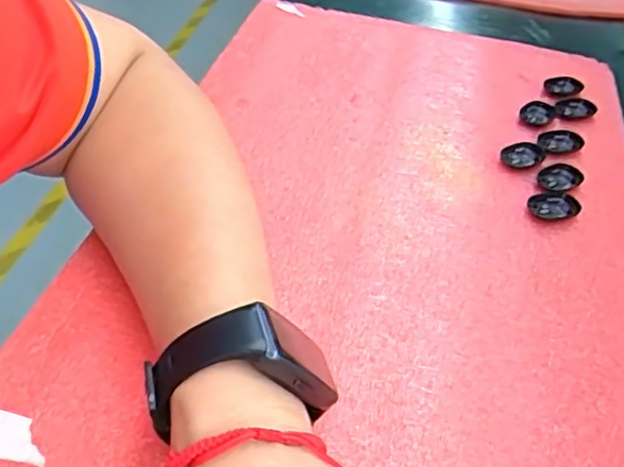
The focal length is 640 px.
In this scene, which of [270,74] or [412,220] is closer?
[412,220]

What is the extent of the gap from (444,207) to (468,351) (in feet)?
0.314

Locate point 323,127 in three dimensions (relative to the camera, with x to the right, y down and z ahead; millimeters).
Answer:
(7, -64, 391)

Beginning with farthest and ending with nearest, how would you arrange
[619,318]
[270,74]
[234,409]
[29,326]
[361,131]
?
[270,74] → [361,131] → [619,318] → [29,326] → [234,409]

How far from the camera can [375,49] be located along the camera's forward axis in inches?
18.43

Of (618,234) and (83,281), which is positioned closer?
(83,281)

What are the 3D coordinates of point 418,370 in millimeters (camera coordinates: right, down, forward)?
(44, 57, 268)

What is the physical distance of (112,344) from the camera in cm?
26.7

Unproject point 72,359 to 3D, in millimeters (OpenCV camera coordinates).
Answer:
(-96, 51, 259)

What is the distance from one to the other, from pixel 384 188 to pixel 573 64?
226mm

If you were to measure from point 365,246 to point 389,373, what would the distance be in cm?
7.3

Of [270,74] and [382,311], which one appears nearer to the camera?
[382,311]

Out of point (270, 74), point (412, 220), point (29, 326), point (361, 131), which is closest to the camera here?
point (29, 326)

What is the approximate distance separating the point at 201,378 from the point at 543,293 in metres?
0.181

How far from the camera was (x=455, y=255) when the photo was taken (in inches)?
12.64

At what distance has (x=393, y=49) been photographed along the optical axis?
471mm

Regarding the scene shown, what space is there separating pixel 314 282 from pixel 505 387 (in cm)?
9.6

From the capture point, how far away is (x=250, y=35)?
0.469 meters

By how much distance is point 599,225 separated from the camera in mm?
345

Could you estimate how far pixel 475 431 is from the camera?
249 millimetres

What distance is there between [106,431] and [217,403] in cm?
7.0

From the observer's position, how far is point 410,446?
24.3 cm

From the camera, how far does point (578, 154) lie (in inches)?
15.30
